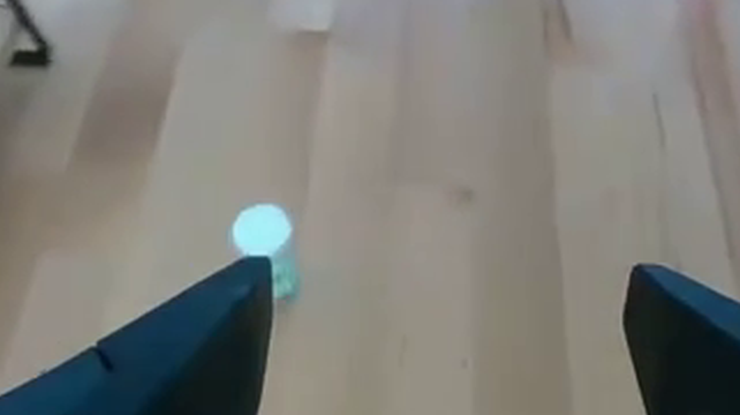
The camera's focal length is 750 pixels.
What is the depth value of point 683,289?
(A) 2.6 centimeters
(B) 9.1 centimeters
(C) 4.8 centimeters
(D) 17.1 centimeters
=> (B) 9.1 centimeters
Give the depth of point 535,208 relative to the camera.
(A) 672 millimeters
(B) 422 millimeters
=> (B) 422 millimeters
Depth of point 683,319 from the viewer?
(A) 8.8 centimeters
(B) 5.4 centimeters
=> (A) 8.8 centimeters
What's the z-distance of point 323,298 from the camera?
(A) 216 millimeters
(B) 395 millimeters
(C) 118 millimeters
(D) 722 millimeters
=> (B) 395 millimeters
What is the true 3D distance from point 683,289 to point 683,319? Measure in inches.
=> 0.2 inches
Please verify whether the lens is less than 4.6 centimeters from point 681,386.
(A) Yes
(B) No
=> (B) No
